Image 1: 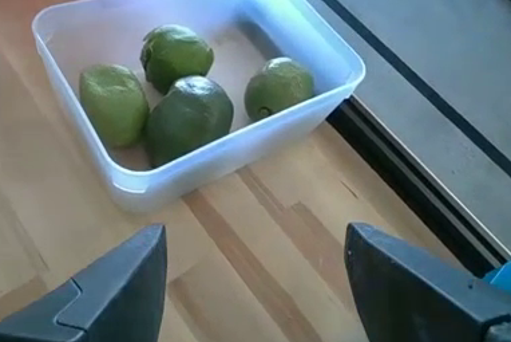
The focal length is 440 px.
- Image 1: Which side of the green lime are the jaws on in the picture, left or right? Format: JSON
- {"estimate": "right"}
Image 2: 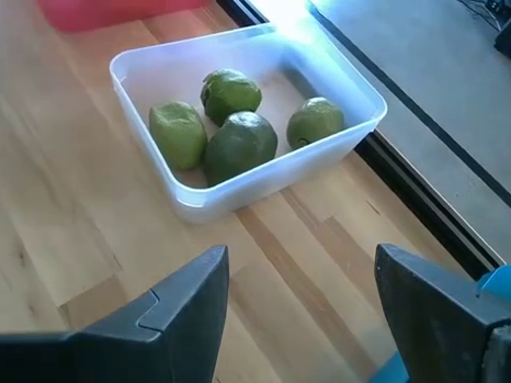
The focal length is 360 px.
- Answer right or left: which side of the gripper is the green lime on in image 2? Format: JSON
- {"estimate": "left"}
